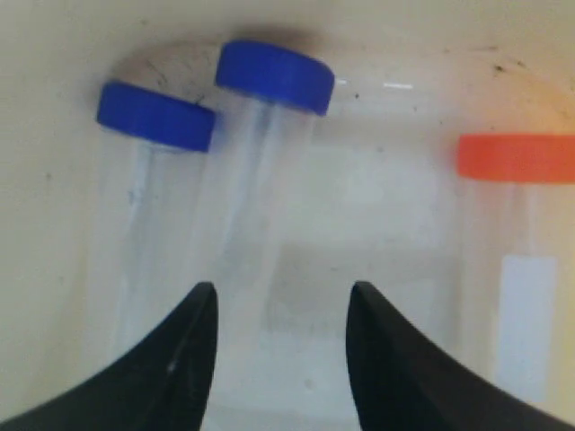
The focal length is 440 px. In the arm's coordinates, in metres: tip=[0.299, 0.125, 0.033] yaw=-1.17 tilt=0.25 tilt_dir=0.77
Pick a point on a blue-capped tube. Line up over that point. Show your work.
Blue-capped tube: at (256, 198)
Spot straight below the gripper: (291, 279)
Error right in the image ≈ -0.013 m
Error up in the image ≈ 0.027 m
Image right, in the arm's axes = (cos(yaw), sin(yaw)) = (cos(-1.17), sin(-1.17)) = (0.390, -0.921)
Image up, in the arm's axes = (-sin(yaw), cos(yaw)) = (0.921, 0.390)
Move = error right × image right + error up × image up = -0.013 × (0.390, -0.921) + 0.027 × (0.921, 0.390) = (0.020, 0.023) m
New position = tip + move = (0.299, 0.125) + (0.020, 0.023) = (0.319, 0.148) m
Distance to move = √(0.020² + 0.023²) = 0.030 m
Lined up to begin with (within 0.02 m)? 0.030 ≥ 0.02, so no
